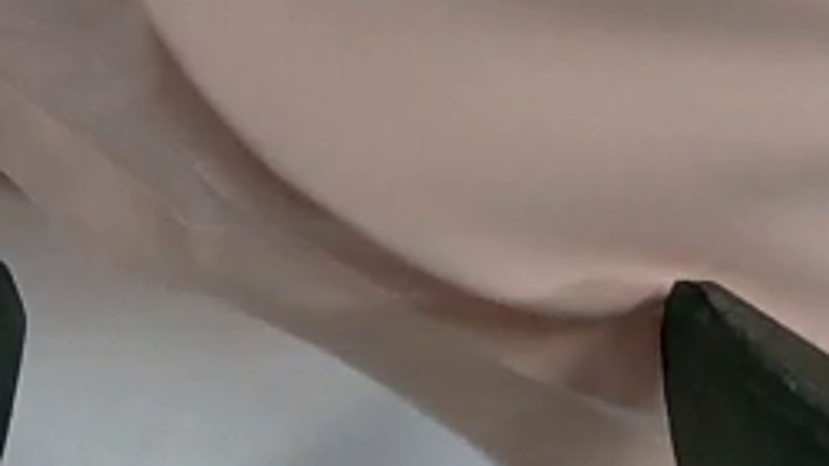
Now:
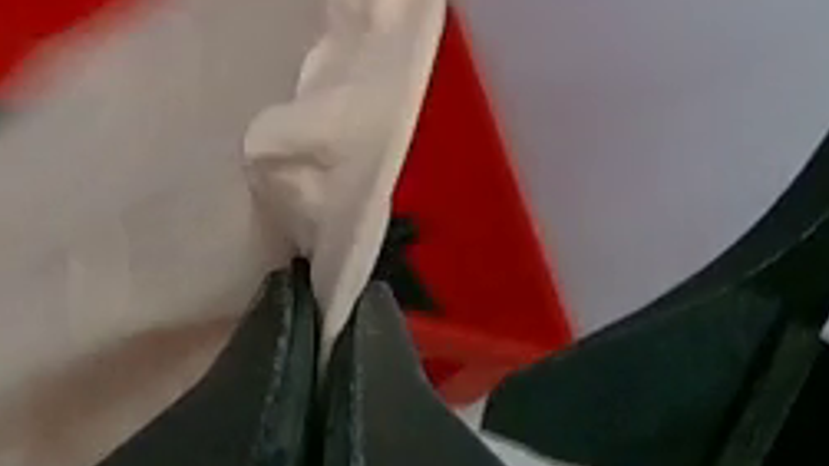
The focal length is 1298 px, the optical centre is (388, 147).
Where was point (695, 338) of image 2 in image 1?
moved
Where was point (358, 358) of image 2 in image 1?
on the gripper
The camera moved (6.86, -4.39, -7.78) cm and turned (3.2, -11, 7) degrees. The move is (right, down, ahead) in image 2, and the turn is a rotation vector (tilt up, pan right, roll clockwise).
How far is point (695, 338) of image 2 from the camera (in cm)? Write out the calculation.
Same point in image 1: it moved, so can't triangulate
Depth by eye ≈ 28.0 cm
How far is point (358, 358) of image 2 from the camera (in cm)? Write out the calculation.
Same point in image 1: it moves with the camera, so can't triangulate
Depth by eye ≈ 11.4 cm
